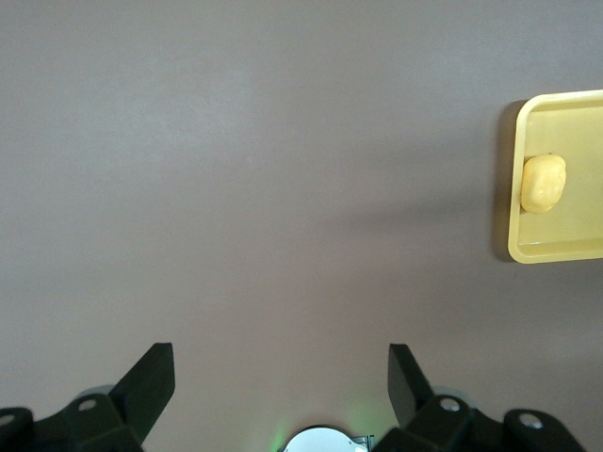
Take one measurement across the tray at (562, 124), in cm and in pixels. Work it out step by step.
True span ≈ 26.3 cm
Edge pixels: (555, 94), (555, 260)
Span in the image = 260 - 94 = 166 px
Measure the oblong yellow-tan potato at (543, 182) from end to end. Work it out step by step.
True span ≈ 8.8 cm
Edge pixels: (543, 155), (543, 213)
Span in the image = 213 - 155 = 58 px
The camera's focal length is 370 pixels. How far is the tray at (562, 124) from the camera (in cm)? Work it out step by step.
Depth = focal length * true span / span in the image = 370 * 26.3 / 166 = 58.6 cm
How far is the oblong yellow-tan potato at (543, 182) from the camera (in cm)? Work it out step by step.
Depth = focal length * true span / span in the image = 370 * 8.8 / 58 = 56.1 cm
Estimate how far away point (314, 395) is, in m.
0.690
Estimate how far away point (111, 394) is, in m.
0.116
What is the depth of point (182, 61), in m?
0.541
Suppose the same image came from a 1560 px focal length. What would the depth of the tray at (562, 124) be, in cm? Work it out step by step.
Depth = focal length * true span / span in the image = 1560 * 26.3 / 166 = 247.2 cm
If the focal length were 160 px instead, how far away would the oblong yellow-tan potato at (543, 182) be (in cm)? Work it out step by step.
Depth = focal length * true span / span in the image = 160 * 8.8 / 58 = 24.3 cm
